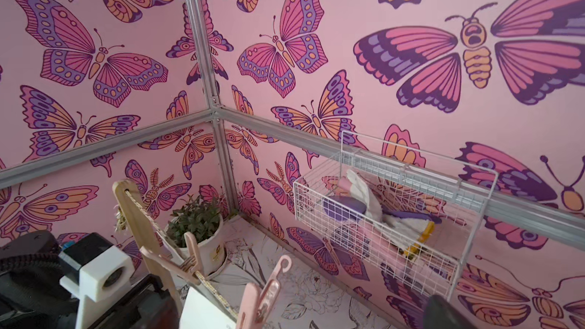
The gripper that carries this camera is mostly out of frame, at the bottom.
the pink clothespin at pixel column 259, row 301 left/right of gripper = left
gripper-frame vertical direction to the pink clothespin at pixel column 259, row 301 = down
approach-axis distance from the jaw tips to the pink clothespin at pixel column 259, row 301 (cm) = 6.3
